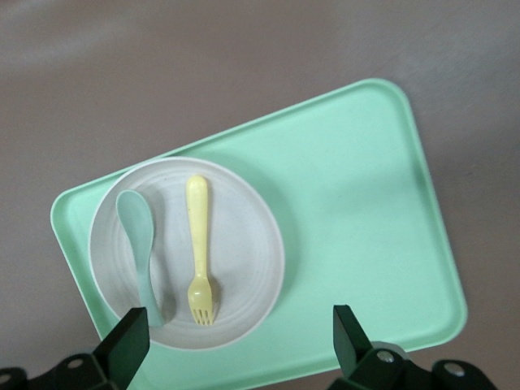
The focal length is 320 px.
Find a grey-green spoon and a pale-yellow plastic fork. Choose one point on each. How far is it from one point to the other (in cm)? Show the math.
Grey-green spoon: pixel (134, 213), depth ≈ 31.2 cm
Pale-yellow plastic fork: pixel (199, 292), depth ≈ 32.3 cm
Offset in the image plane ≈ 10.3 cm
Depth offset = 32.3 - 31.2 = 1.1 cm
Distance = sqrt(offset in the image plane^2 + depth offset^2) = sqrt(10.3^2 + 1.1^2) = 10.4 cm
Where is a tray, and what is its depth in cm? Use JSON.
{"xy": [335, 162], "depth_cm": 30.0}
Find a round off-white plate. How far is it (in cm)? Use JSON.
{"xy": [246, 260], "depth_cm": 32.1}
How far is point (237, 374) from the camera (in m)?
0.35
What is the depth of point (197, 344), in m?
0.33
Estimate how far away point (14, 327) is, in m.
0.37
